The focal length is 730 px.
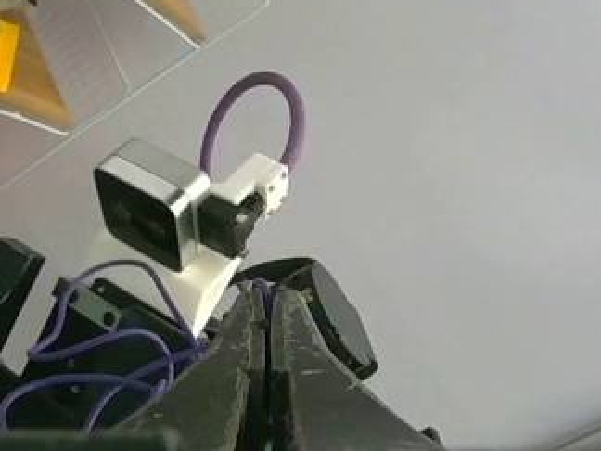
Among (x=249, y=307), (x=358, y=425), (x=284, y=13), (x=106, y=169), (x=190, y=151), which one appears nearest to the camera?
(x=358, y=425)

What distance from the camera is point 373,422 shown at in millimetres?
85

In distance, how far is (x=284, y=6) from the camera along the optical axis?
2.409 ft

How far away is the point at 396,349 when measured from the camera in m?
0.813

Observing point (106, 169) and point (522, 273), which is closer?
point (106, 169)

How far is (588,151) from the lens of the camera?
0.738 meters

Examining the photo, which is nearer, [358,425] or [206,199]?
[358,425]

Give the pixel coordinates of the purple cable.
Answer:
(132, 333)

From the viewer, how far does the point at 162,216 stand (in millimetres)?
271

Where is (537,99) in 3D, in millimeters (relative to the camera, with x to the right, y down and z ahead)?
(236, -126, 731)

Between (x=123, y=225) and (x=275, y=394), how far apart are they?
207 mm

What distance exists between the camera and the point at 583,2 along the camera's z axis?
2.309 feet

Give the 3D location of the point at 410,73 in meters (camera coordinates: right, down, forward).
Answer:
(0.111, -0.154, 0.738)

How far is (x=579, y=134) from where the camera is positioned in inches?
28.95

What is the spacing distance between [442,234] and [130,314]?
538mm

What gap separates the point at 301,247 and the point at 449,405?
245 millimetres

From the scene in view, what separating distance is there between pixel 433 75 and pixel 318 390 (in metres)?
0.677

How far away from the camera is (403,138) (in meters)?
0.754
